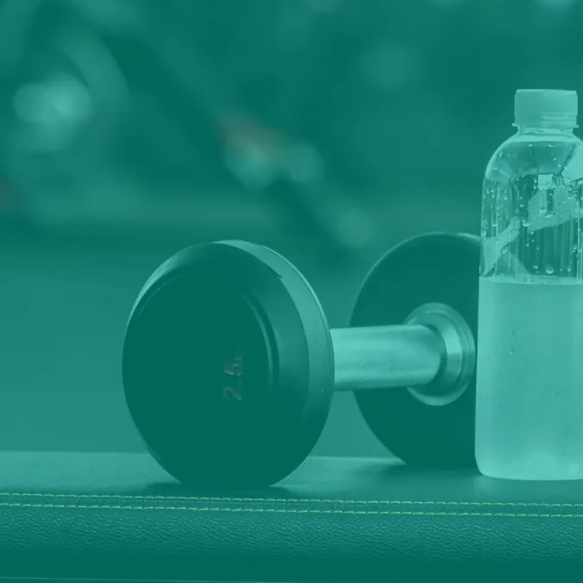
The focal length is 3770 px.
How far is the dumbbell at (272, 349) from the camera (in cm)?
180.3
